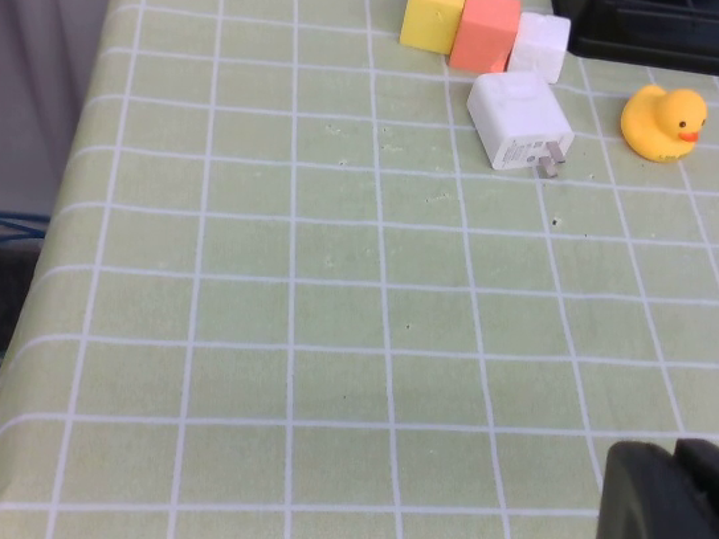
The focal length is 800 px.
(1) How far is the spot at pixel (x=669, y=515) from me, looking through this camera? A rough figure will do.
Solution: 9cm
(2) So which is further, the spot at pixel (x=326, y=219) or the spot at pixel (x=493, y=505)?
Solution: The spot at pixel (x=326, y=219)
(3) Checking: how far is the spot at pixel (x=444, y=362) from my camera right now? A rough figure will do.
Solution: 40cm
(4) Is the gap between the camera and the spot at pixel (x=396, y=145) smaller than 100cm?
Solution: Yes
(5) Is the spot at pixel (x=146, y=102) nearer the camera than the spot at pixel (x=225, y=429), or is it the reverse?
Solution: The spot at pixel (x=225, y=429)
